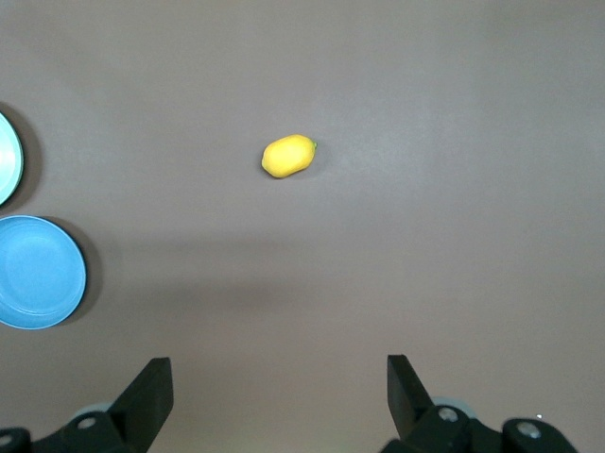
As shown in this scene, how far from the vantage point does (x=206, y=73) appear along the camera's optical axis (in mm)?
601

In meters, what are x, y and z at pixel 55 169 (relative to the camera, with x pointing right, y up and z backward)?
(-0.429, 0.101, -0.623)

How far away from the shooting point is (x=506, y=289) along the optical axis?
64.0 centimetres

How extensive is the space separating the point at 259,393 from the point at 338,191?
0.395m

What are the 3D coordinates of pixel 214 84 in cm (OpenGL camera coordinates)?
(-15.0, 23.8, -60.3)

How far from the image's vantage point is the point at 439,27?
1.927 feet

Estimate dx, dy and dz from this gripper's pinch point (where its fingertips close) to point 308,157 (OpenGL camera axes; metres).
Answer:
(0.017, 0.170, -0.408)

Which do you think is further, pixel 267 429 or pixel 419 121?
pixel 267 429

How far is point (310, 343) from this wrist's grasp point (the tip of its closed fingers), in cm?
51.4

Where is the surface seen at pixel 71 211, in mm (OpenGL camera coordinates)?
(-406, 28, -631)

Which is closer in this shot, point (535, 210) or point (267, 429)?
point (535, 210)

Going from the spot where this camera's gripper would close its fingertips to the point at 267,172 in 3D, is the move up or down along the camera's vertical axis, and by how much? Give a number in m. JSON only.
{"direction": "up", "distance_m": 0.154}

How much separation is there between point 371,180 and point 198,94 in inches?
12.69

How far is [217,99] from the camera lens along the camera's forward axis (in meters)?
0.606

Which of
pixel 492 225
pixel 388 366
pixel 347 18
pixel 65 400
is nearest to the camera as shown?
pixel 388 366

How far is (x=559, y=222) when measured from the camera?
24.57 inches

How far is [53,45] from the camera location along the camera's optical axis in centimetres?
59.8

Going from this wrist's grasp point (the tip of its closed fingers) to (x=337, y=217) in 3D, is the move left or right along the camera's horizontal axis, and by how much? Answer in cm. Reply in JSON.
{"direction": "right", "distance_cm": 6.6}

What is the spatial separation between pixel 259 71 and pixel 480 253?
487 millimetres

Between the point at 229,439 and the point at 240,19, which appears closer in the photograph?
the point at 240,19

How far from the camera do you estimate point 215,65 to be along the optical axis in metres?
0.599

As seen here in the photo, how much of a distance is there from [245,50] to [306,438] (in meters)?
0.698

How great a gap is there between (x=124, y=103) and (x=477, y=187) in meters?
0.612

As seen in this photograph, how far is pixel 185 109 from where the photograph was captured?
0.608 metres

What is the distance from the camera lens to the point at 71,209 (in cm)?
63.1

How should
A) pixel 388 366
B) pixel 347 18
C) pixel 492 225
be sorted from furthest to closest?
1. pixel 492 225
2. pixel 347 18
3. pixel 388 366

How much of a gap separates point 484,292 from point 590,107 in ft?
1.158
